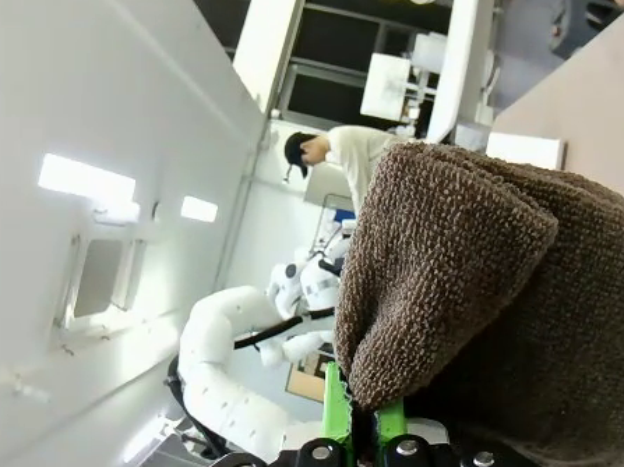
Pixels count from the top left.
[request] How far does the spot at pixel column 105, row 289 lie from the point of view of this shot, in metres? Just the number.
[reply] 3.22
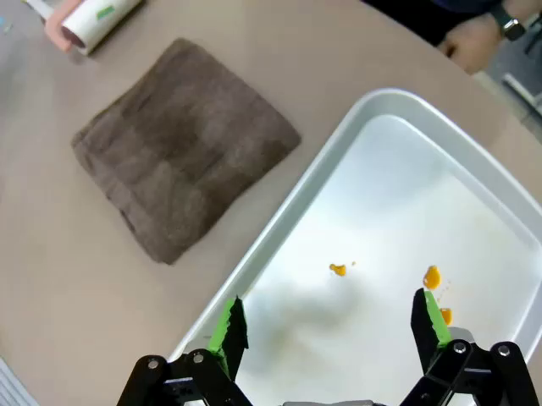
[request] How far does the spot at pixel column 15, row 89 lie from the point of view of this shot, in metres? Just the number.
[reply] 0.29
